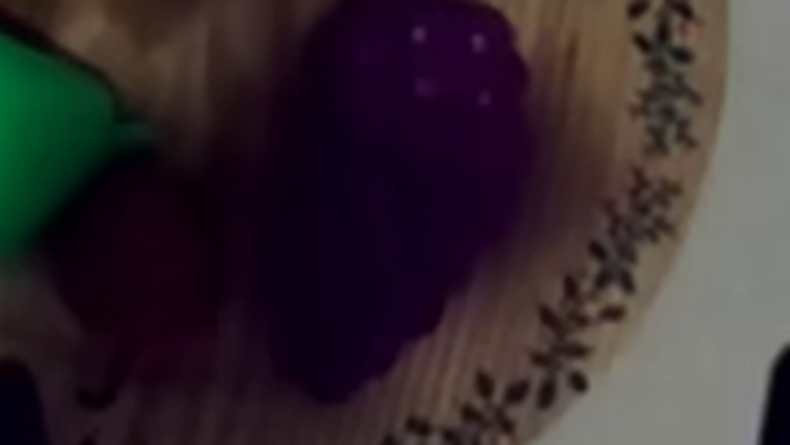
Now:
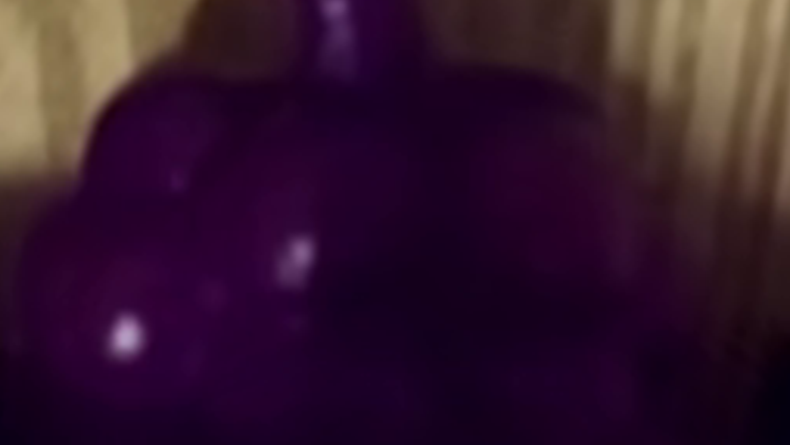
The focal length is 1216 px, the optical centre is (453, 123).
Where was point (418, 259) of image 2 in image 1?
[450, 36]
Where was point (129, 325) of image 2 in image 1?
[365, 49]
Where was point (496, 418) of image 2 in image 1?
[470, 86]
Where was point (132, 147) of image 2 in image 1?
[362, 5]
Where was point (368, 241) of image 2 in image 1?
[437, 29]
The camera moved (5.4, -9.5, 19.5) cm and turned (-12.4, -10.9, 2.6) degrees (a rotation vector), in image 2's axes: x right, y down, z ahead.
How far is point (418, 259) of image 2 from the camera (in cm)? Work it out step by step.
Same point in image 1: (450, 36)
Lens distortion: small
Corrected for the turn = (450, 36) rotated by (12.4, 10.9, -2.6) degrees = (679, -247)
Parallax in y = -247 − 259 = -506 px
Pixels from centre = -247 − 123 = -370 px
Depth = (focal length × move down − pixels from centre × move ahead) ÷ parallax = (1216 × (-9.5) − (-370) × 19.5) ÷ (-506) = (-11552 − (-7215)) ÷ (-506) = -4337 ÷ (-506) = 8.6 cm
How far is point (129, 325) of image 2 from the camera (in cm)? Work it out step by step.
Same point in image 1: (365, 49)
Lens distortion: too large to triangulate
Depth ≈ 8.4 cm
